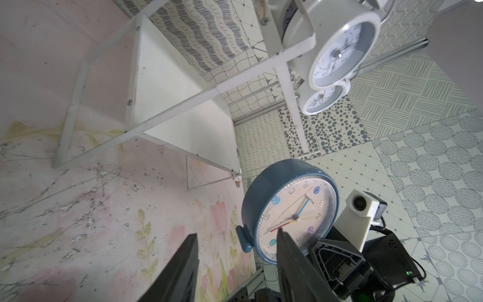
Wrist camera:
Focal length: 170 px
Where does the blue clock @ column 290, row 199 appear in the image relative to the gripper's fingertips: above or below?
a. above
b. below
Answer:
a
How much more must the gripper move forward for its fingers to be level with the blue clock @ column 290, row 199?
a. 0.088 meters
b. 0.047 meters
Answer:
a
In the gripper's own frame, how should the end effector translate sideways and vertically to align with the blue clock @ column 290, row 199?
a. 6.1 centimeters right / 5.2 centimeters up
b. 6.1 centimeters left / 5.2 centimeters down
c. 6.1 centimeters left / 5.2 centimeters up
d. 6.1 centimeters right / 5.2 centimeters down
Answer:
d
